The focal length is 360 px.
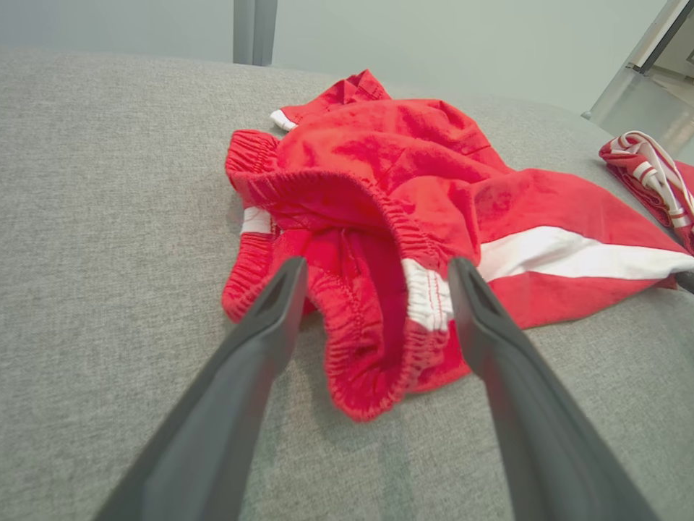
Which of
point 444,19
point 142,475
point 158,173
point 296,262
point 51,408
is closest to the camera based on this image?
point 142,475

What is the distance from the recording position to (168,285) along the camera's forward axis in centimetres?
15.5

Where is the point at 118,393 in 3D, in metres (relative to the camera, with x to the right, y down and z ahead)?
(-0.080, 0.046, 0.127)

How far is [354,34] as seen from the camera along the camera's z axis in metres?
0.64

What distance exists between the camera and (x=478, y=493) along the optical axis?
0.451ft

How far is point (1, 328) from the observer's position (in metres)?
0.13

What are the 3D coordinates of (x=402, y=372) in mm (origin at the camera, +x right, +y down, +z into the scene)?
(19, 37, 116)

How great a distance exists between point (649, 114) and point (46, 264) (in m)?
3.69

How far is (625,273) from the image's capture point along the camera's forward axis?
0.20 metres

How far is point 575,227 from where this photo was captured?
0.20m

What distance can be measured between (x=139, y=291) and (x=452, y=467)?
0.15m

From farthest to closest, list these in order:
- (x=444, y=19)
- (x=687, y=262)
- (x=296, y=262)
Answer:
(x=444, y=19)
(x=687, y=262)
(x=296, y=262)

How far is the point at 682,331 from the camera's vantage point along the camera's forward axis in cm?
23.0

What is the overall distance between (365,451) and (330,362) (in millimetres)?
46

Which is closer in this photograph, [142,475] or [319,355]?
[142,475]

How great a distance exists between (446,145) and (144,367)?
0.20 meters

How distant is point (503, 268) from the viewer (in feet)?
0.55

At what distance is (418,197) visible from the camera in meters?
0.17

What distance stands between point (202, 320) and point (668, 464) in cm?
24.2

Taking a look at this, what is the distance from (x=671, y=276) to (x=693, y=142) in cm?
339.9

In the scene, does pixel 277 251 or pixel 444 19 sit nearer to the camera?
pixel 277 251

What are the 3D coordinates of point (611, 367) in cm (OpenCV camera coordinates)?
(15.3, 6.2, 19.1)

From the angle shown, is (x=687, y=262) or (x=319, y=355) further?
(x=687, y=262)
